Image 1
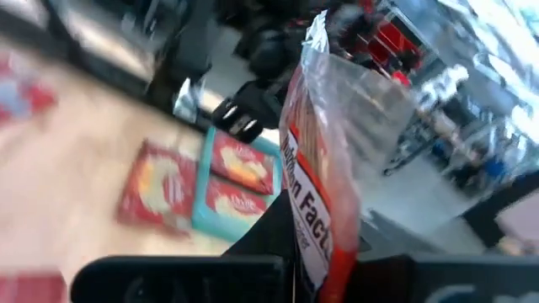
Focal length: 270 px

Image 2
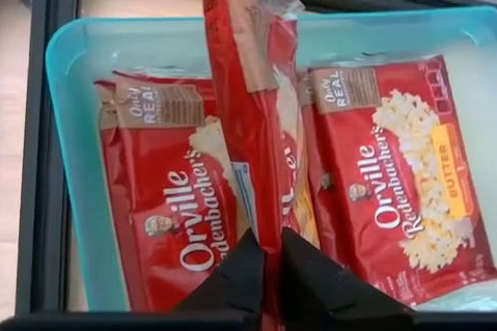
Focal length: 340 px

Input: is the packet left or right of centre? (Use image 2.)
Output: right
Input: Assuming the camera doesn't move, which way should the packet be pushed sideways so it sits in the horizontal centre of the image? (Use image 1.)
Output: right
